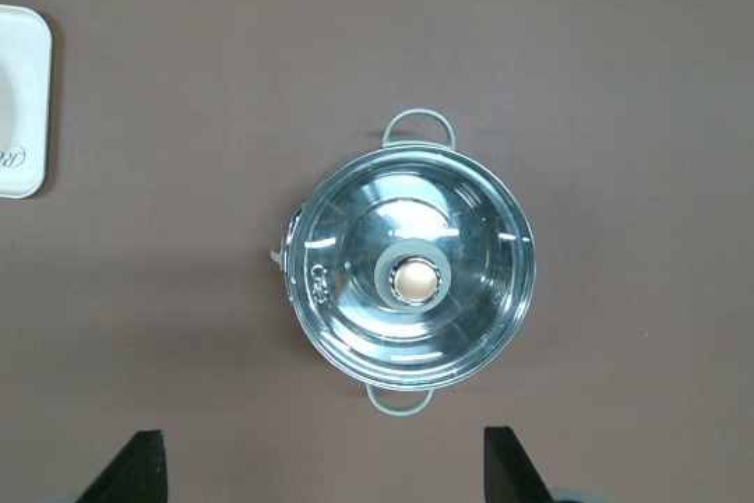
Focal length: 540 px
In the photo, does the pot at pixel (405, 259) appear to the left of the hand? Return a boolean.
False

200 mm forward along the gripper axis — would that still leave it short of the pot? Return a boolean.
True

How far above or below the gripper's pointing line is the pot in the wrist camera image, in mm? A rough figure will do.
Up by 7 mm.

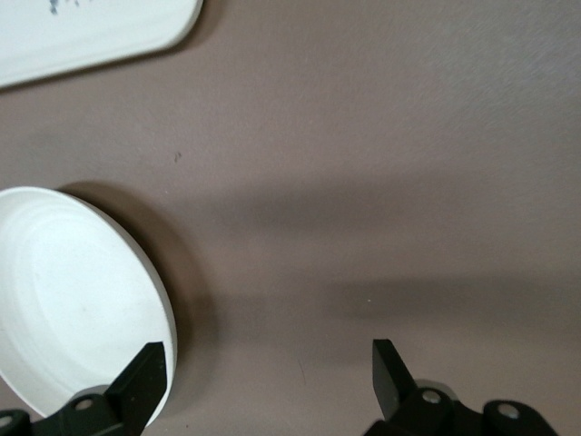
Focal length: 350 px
In the photo, does the plate at pixel (83, 295) appear to the left of the hand? Return a boolean.
True

200 mm forward along the gripper axis — would that still leave it short of the plate at pixel (83, 295)? Return a boolean.
False

